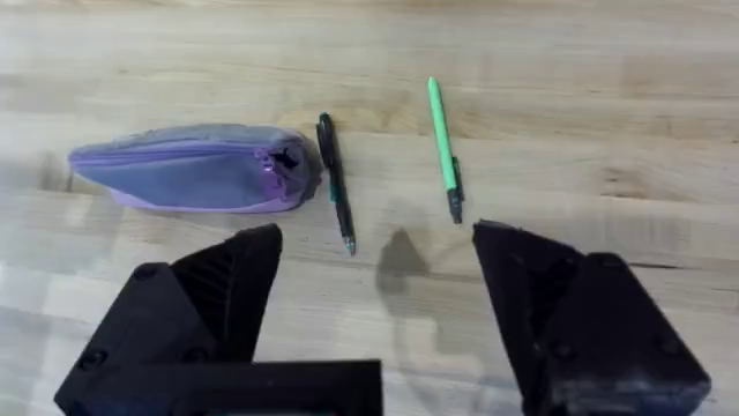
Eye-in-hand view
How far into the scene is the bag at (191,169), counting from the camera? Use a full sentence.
Looking through the camera, the bag at (191,169) is about 36.4 cm away.
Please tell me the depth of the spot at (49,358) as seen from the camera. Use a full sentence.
The spot at (49,358) sits 46.4 cm from the camera.
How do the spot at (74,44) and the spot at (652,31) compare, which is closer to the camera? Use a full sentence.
For the spot at (74,44) versus the spot at (652,31), closer to the camera is the spot at (652,31).
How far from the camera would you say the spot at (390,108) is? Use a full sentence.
The spot at (390,108) appears at a camera distance of 42.5 cm.
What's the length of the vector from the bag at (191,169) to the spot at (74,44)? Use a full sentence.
From the bag at (191,169) to the spot at (74,44) it is 29.8 cm.
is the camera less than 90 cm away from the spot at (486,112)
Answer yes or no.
yes
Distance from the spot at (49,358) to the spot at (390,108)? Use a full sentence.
The distance from the spot at (390,108) to the spot at (49,358) is 46.2 cm.
